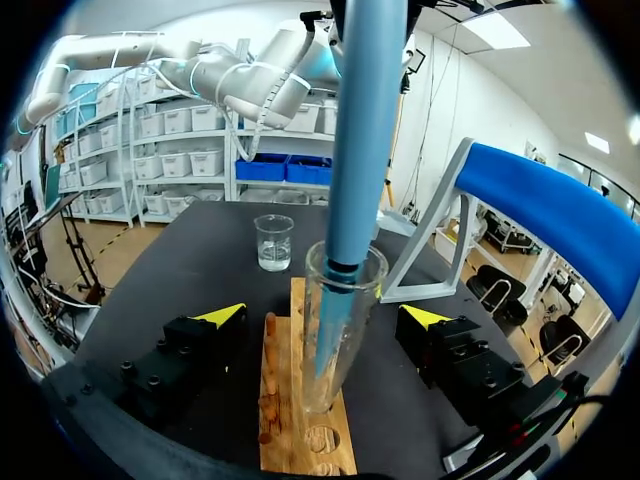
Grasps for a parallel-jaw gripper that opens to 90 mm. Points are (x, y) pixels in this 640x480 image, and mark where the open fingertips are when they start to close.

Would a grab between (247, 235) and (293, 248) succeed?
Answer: Yes

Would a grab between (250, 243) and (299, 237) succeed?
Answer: Yes

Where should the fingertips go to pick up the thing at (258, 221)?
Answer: [[248, 238], [298, 238]]

